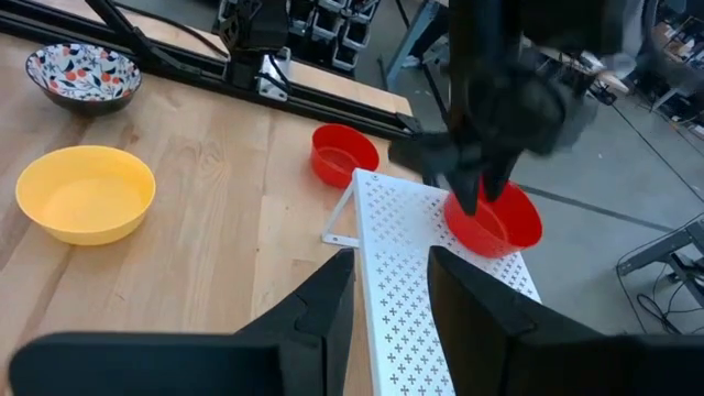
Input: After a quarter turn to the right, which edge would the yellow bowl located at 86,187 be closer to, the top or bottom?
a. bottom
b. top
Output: b
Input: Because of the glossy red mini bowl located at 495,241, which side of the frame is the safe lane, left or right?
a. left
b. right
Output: a
